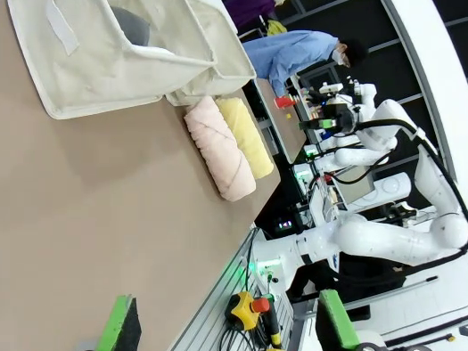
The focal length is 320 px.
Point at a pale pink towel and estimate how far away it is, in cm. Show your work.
Position in the image: (228, 166)
Edge pixels: (197, 105), (243, 196)
Size in pixels = sqrt((243 - 197)^2 + (196 - 105)^2) = 102 px
Physical size ≈ 20.5 cm
Distance from the camera = focal length * physical size / size in pixels = 320 * 20.5 / 102 = 64.3 cm
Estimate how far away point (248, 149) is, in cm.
78.1
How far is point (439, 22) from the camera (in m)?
2.90
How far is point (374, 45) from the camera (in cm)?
349.4
